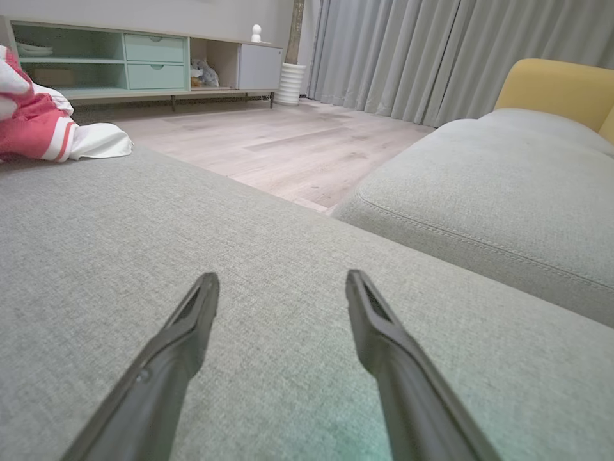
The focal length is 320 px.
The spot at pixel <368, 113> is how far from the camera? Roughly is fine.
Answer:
~3.42 meters
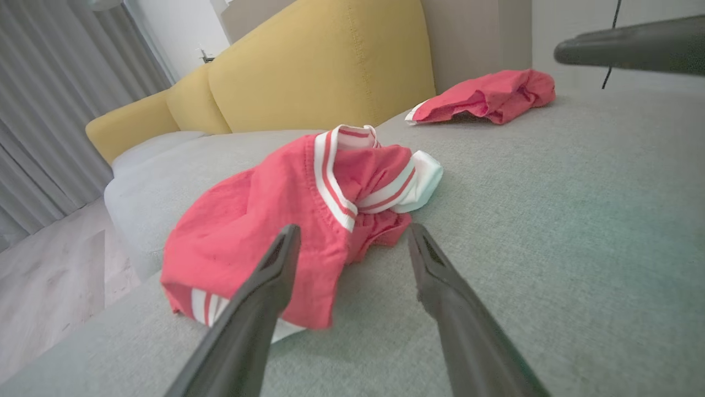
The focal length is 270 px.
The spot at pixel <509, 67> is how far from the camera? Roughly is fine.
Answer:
~0.73 meters
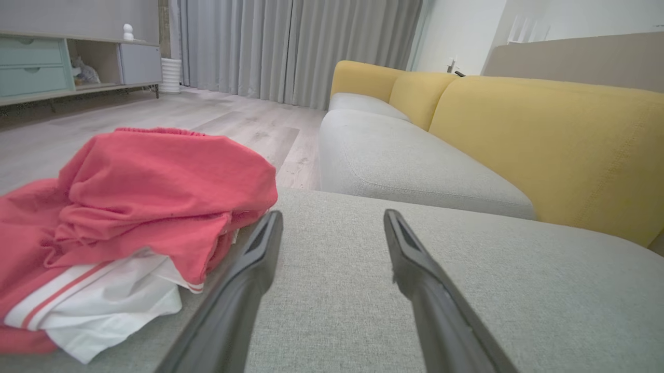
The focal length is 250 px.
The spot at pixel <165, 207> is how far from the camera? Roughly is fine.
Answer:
~0.17 meters
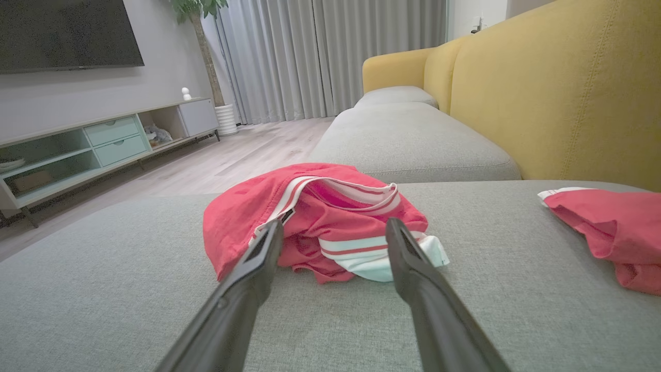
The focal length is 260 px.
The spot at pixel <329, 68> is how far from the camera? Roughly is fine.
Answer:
~3.32 meters
